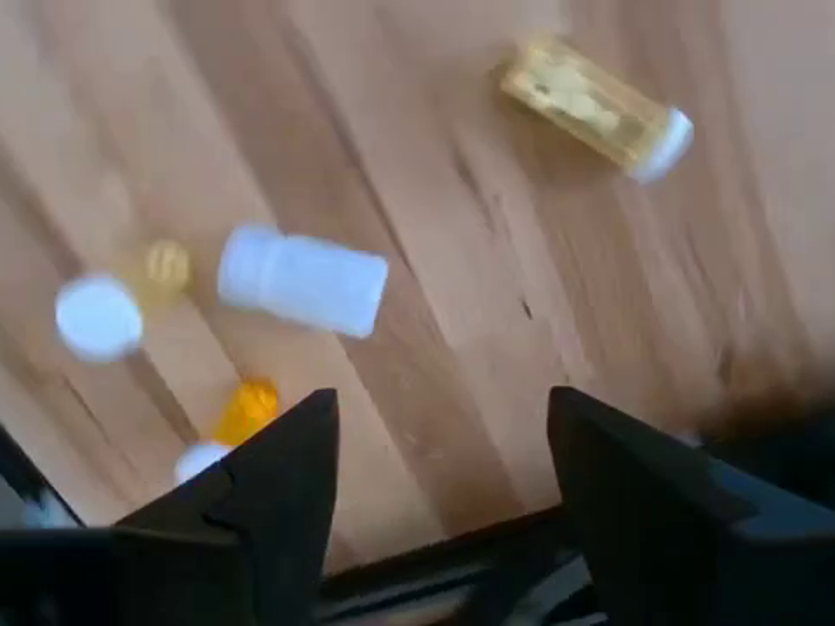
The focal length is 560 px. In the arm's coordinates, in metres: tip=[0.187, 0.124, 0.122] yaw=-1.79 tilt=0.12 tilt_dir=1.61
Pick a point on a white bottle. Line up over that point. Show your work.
White bottle: pixel (296, 277)
Spot straight below the gripper: (463, 236)
Error right in the image ≈ -0.055 m
Error up in the image ≈ -0.002 m
Image right, in the arm's axes = (cos(yaw), sin(yaw)) = (cos(-1.79), sin(-1.79)) = (-0.217, -0.976)
Image up, in the arm's axes = (-sin(yaw), cos(yaw)) = (0.976, -0.217)
Move = error right * image right + error up * image up = -0.055 * (-0.217, -0.976) + (-0.002) * (0.976, -0.217) = (0.010, 0.054) m
Target = tip + move = (0.187, 0.124) + (0.010, 0.054) = (0.197, 0.178) m
Length of the move = sqrt(0.010^2 + 0.054^2) = 0.055 m
Lined up already (within 0.02 m)? 0.055 >= 0.02, so no
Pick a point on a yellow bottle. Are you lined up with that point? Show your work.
Yellow bottle: pixel (634, 129)
Spot straight below the gripper: (463, 236)
Error right in the image ≈ 0.062 m
Error up in the image ≈ 0.044 m
Image right, in the arm's axes = (cos(yaw), sin(yaw)) = (cos(-1.79), sin(-1.79)) = (-0.217, -0.976)
Image up, in the arm's axes = (-sin(yaw), cos(yaw)) = (0.976, -0.217)
Move = error right * image right + error up * image up = 0.062 * (-0.217, -0.976) + 0.044 * (0.976, -0.217) = (0.029, -0.070) m
Target = tip + move = (0.187, 0.124) + (0.029, -0.070) = (0.216, 0.054) m
Length of the move = sqrt(0.029^2 + (-0.070)^2) = 0.076 m
Lined up (within 0.02 m)? 0.076 >= 0.02, so no
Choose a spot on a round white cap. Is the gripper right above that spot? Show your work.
Round white cap: pixel (100, 319)
Spot straight below the gripper: (463, 236)
Error right in the image ≈ -0.120 m
Error up in the image ≈ -0.014 m
Image right, in the arm's axes = (cos(yaw), sin(yaw)) = (cos(-1.79), sin(-1.79)) = (-0.217, -0.976)
Image up, in the arm's axes = (-sin(yaw), cos(yaw)) = (0.976, -0.217)
Move = error right * image right + error up * image up = -0.120 * (-0.217, -0.976) + (-0.014) * (0.976, -0.217) = (0.012, 0.120) m
Target = tip + move = (0.187, 0.124) + (0.012, 0.120) = (0.199, 0.244) m
Length of the move = sqrt(0.012^2 + 0.120^2) = 0.121 m
Lined up (within 0.02 m)? 0.121 >= 0.02, so no
